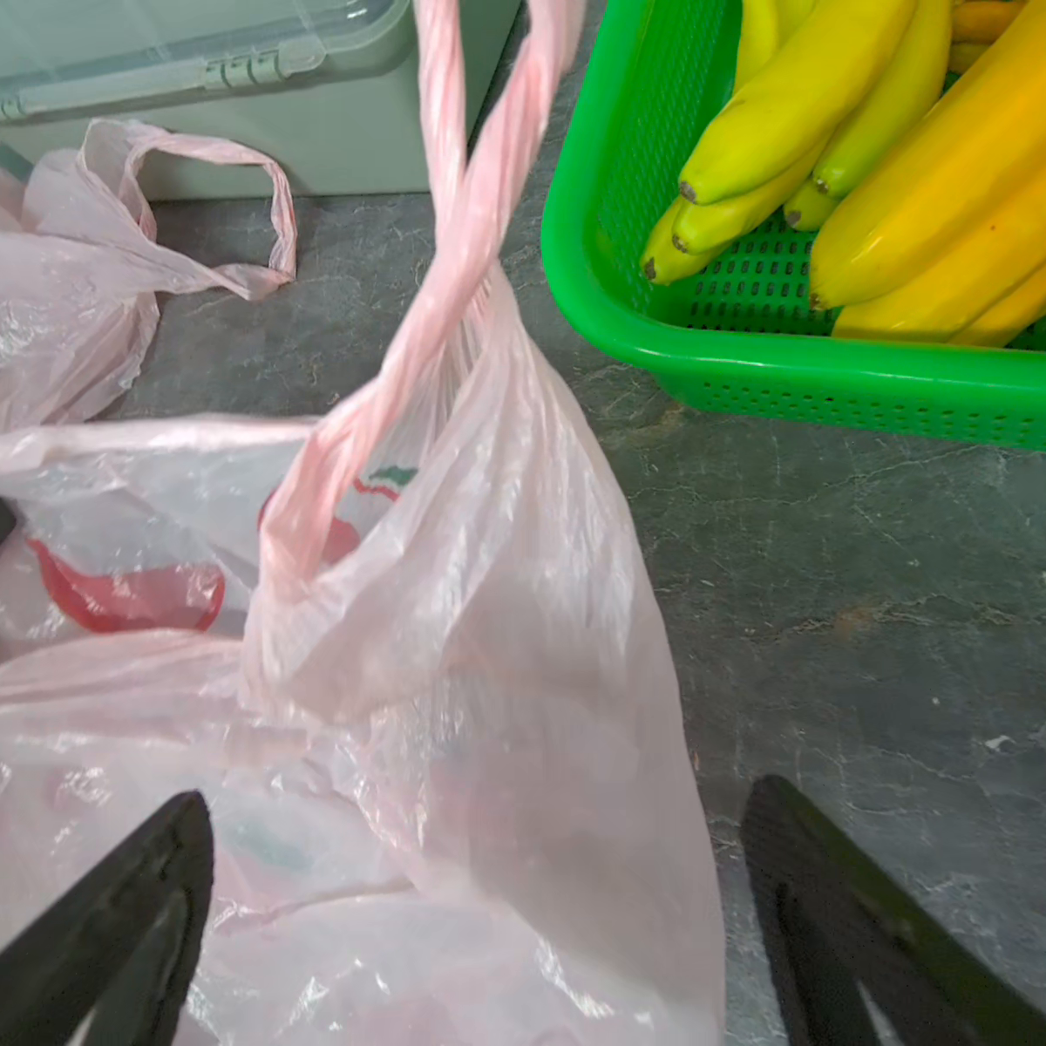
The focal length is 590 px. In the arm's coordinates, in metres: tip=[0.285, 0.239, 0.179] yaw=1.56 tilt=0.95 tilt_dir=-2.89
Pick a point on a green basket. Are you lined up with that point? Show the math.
Green basket: pixel (920, 398)
Where the gripper would land if it went straight down: (616, 818)
Offset right in the image ≈ 0.112 m
Offset up in the image ≈ 0.108 m
Image right, in the arm's axes = (cos(yaw), sin(yaw)) = (cos(1.56), sin(1.56)) = (0.011, 1.000)
Image up, in the arm's axes = (-sin(yaw), cos(yaw)) = (-1.000, 0.011)
Move = offset right · image right + offset up · image up = 0.112 · (0.011, 1.000) + 0.108 · (-1.000, 0.011) = (-0.107, 0.113) m
Target = tip + move = (0.285, 0.239) + (-0.107, 0.113) = (0.178, 0.352) m
Length of the move = √((-0.107)² + 0.113²) = 0.156 m
Lined up (within 0.02 m)? 0.156 ≥ 0.02, so no
